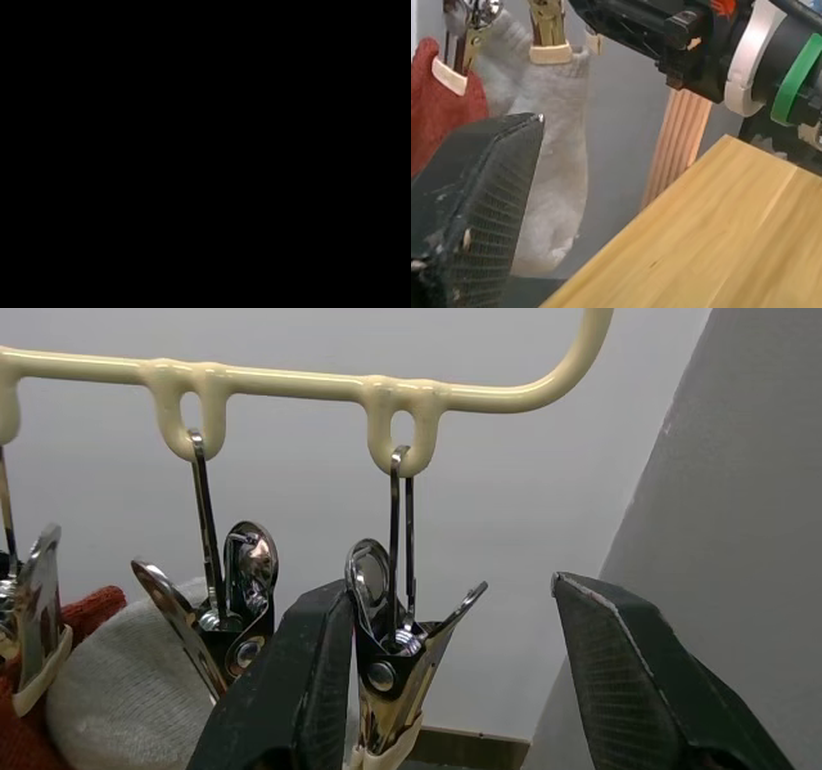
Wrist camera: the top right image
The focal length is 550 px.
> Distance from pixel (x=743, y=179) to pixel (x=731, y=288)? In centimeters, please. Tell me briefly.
Estimated: 18.6 centimeters.
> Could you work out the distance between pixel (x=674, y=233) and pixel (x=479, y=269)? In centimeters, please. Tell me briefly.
I'd say 47.6 centimeters.
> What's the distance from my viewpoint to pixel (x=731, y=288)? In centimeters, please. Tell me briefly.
It's 48.5 centimeters away.
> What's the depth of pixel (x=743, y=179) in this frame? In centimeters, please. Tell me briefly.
About 64.1 centimeters.
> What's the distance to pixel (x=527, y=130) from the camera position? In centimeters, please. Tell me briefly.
9.9 centimeters, roughly.
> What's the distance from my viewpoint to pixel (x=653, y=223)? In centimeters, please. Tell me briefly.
Depth: 55.2 centimeters.
